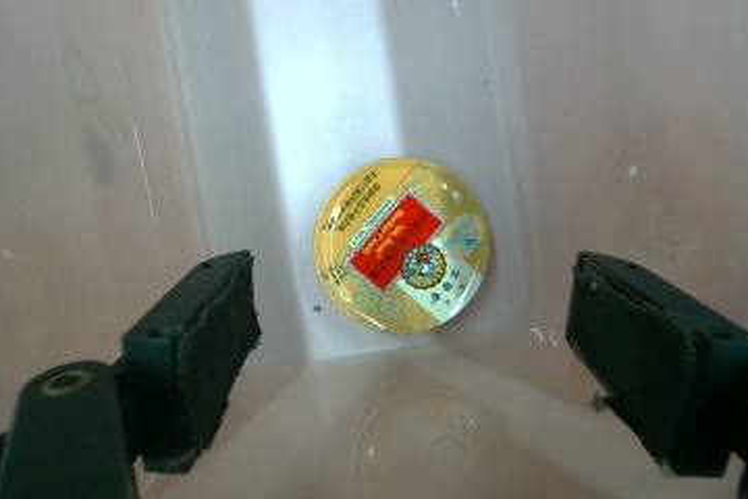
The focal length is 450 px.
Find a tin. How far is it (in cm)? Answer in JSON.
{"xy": [404, 244], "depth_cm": 17.7}
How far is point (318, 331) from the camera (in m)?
0.203
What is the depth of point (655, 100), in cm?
19.8
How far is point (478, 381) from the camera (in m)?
0.208
